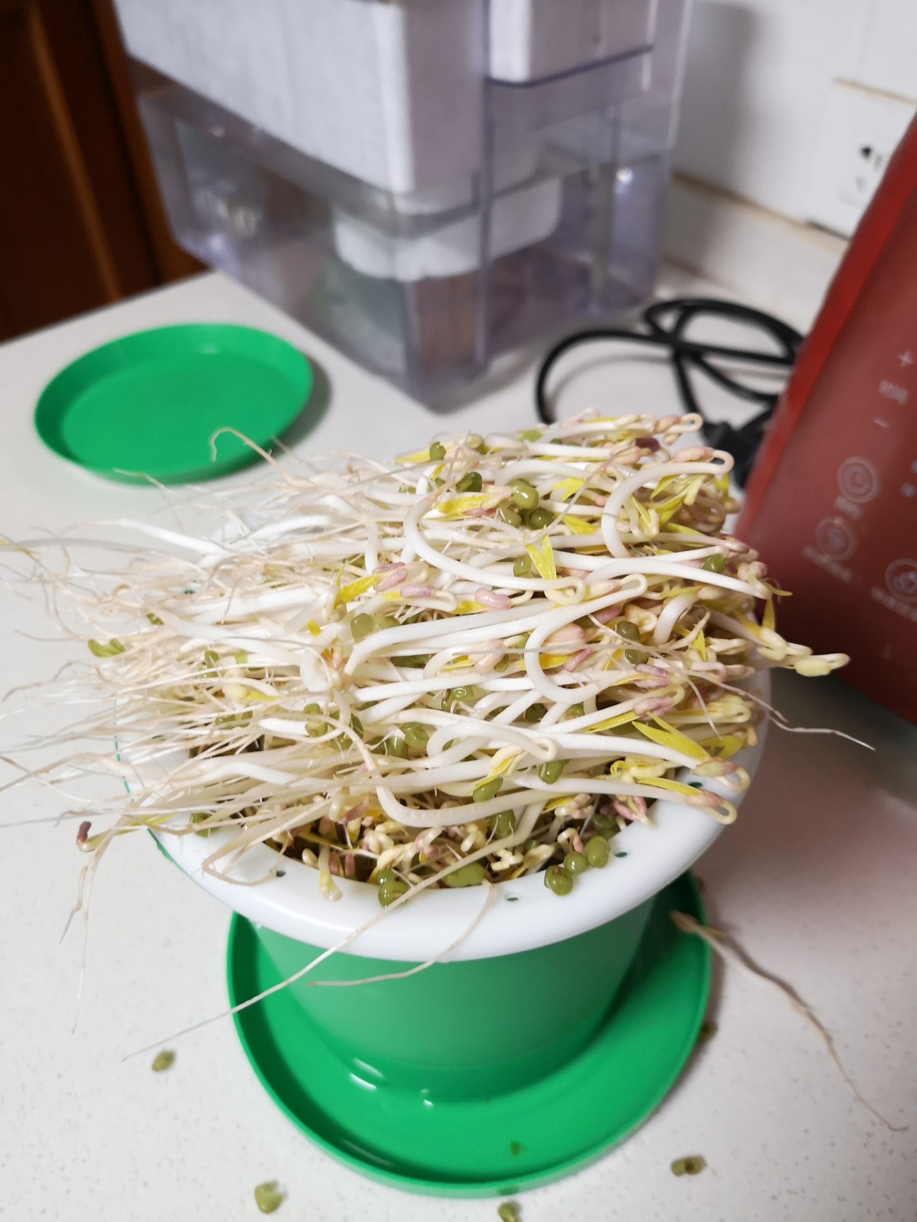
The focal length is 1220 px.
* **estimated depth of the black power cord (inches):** 21.3
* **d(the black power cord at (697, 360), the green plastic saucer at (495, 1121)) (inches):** 13.4
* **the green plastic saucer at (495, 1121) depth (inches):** 12.9
